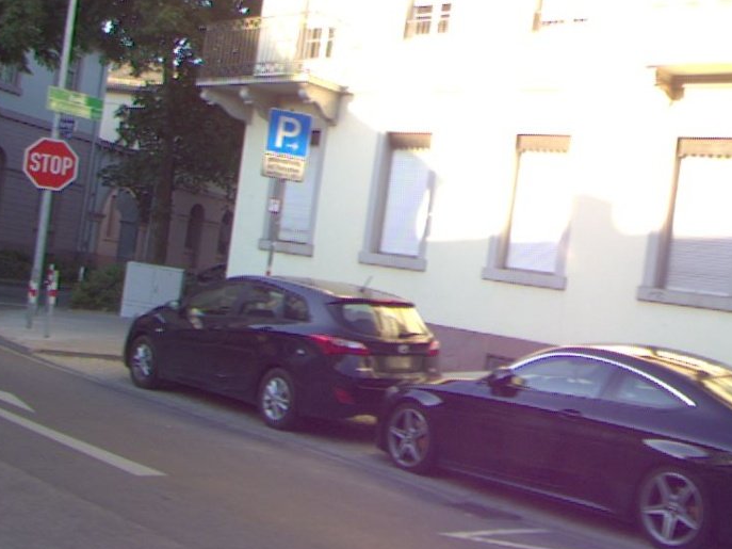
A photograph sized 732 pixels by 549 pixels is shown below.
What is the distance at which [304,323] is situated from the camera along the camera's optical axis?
1105cm

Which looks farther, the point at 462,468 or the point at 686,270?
the point at 686,270

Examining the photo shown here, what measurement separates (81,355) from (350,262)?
4477 mm

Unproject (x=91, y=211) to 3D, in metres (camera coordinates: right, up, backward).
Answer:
(-11.29, 2.51, -46.93)

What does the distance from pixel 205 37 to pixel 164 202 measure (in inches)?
176

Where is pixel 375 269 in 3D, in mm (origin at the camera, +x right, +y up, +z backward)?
(208, 72, -16965)

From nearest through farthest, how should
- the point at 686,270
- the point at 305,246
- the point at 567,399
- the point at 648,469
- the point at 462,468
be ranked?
the point at 648,469 < the point at 567,399 < the point at 462,468 < the point at 686,270 < the point at 305,246

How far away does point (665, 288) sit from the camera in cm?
1308

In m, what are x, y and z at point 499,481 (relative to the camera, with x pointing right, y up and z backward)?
(1.10, -1.64, -8.57)

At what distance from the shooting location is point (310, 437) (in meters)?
10.9

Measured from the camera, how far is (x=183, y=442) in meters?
9.44

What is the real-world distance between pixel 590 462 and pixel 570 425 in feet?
1.06

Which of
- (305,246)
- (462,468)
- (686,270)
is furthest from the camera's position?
(305,246)

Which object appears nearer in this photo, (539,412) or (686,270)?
(539,412)

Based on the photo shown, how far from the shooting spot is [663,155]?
13180 mm

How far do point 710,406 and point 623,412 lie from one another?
0.67m

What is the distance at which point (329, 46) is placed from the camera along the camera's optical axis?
18813 millimetres

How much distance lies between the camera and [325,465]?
924cm

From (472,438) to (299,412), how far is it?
2400mm

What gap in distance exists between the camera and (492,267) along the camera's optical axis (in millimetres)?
15060

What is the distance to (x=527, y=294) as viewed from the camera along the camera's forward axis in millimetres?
14578

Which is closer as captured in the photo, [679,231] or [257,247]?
[679,231]

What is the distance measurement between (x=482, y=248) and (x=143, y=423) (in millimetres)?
6571
